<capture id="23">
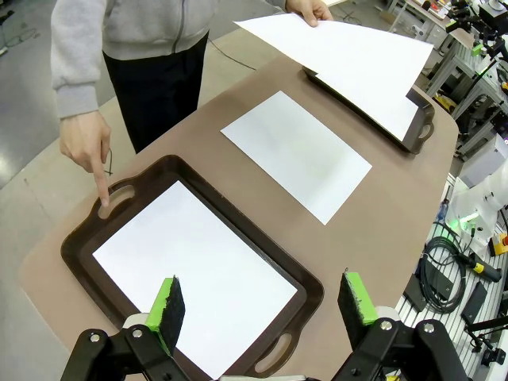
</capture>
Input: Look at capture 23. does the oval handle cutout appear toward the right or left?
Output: Left
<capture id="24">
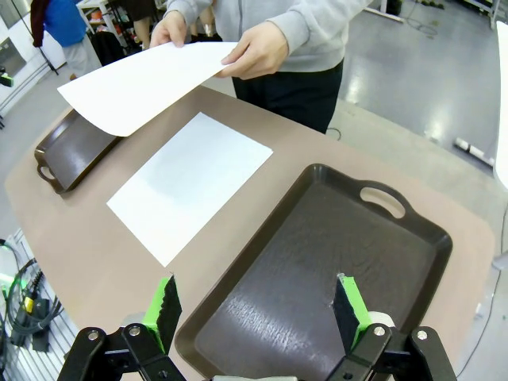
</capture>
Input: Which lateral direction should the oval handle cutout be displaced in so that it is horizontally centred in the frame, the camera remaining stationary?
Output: Left
